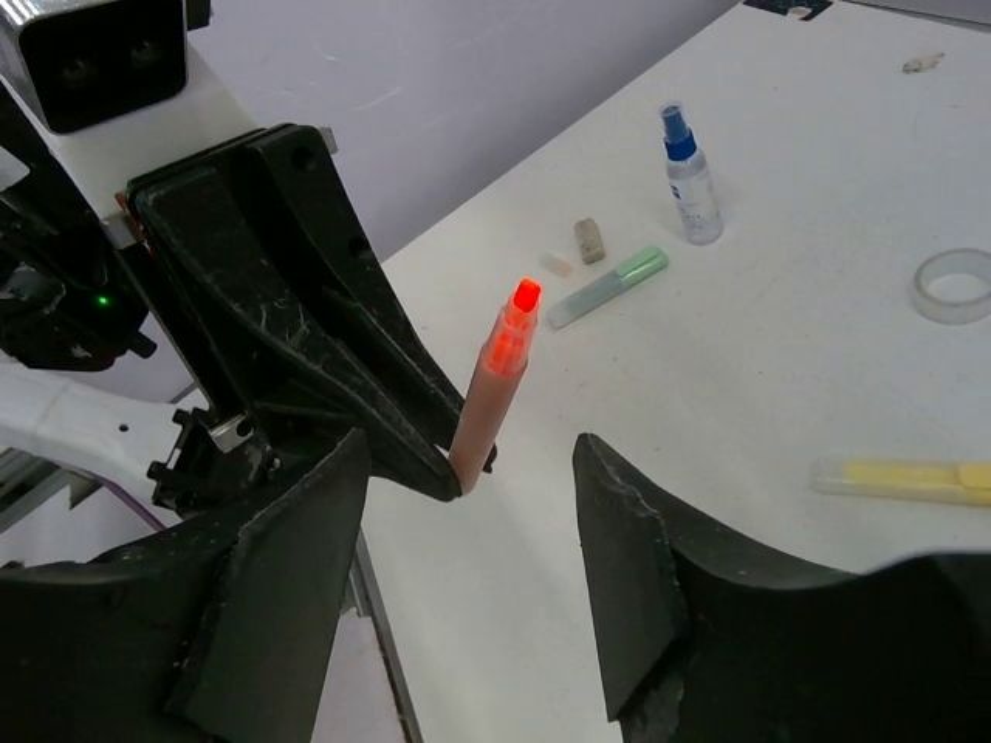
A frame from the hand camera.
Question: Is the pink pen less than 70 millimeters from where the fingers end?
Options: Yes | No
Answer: Yes

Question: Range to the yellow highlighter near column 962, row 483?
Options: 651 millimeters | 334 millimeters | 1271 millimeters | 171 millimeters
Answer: 334 millimeters

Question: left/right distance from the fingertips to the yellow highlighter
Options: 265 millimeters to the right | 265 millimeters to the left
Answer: 265 millimeters to the right

